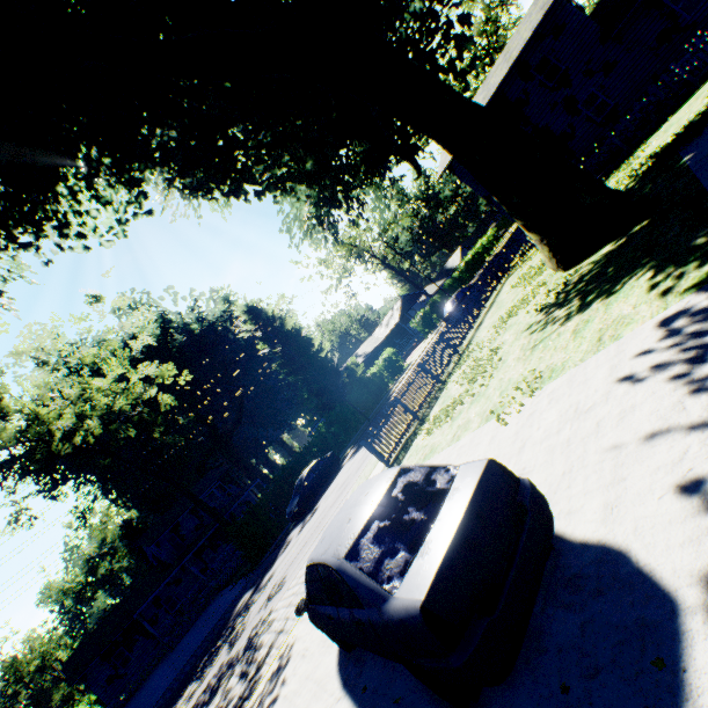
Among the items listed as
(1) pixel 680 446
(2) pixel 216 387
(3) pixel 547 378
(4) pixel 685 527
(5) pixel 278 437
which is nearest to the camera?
(4) pixel 685 527

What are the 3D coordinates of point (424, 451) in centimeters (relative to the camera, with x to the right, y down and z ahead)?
(197, 272, 1037)

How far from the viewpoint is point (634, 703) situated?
2.31 metres

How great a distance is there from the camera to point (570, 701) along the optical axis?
2622 mm

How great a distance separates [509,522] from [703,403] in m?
2.17

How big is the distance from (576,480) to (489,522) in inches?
64.1

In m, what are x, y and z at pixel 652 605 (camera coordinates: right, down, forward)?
(2.10, 1.77, 2.63)

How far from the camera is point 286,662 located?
7.60m

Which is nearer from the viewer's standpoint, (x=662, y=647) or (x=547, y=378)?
(x=662, y=647)

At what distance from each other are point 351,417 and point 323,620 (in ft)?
91.6

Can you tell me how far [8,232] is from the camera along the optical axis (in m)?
13.2

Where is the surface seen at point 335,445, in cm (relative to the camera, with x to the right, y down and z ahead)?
(-153, 757, 3054)

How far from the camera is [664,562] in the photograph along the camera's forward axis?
278 cm

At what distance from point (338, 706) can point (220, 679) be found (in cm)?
861

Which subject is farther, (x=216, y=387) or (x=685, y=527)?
(x=216, y=387)

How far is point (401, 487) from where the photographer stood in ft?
13.7

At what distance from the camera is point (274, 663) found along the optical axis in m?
8.17

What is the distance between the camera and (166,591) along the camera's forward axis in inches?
1419

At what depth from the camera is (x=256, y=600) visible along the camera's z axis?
15.2m

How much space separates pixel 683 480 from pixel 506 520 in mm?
1462

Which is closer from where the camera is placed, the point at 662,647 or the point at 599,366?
the point at 662,647

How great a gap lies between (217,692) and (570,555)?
38.0 feet

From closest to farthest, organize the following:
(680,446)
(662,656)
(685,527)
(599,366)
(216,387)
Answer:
(662,656), (685,527), (680,446), (599,366), (216,387)
